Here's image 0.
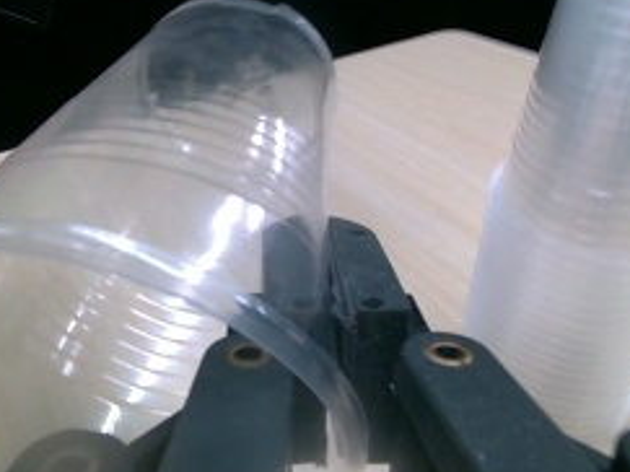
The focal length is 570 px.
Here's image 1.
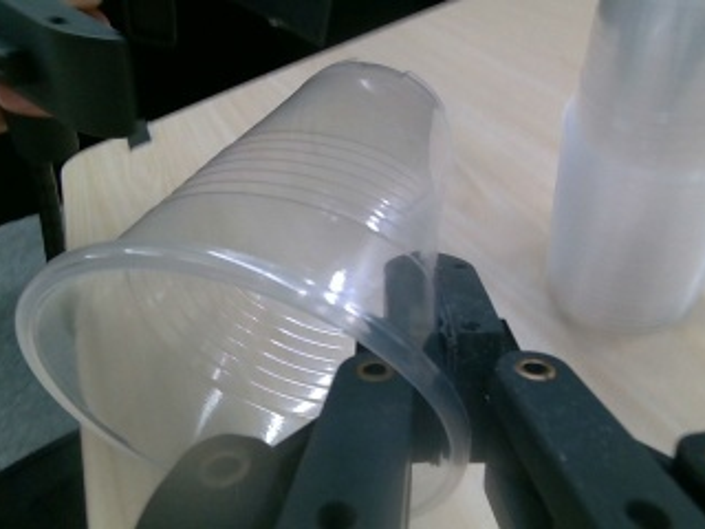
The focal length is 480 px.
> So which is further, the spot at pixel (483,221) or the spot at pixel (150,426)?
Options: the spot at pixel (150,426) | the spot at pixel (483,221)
the spot at pixel (483,221)
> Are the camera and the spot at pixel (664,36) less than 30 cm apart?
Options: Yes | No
Yes
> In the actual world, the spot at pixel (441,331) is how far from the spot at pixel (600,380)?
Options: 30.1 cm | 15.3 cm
15.3 cm
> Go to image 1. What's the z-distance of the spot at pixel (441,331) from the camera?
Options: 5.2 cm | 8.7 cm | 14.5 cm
8.7 cm
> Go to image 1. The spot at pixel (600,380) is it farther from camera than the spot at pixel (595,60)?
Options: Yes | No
Yes
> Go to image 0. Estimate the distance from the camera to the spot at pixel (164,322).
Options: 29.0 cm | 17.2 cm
17.2 cm
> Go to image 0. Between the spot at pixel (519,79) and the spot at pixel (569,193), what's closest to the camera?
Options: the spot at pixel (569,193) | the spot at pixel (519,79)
the spot at pixel (569,193)
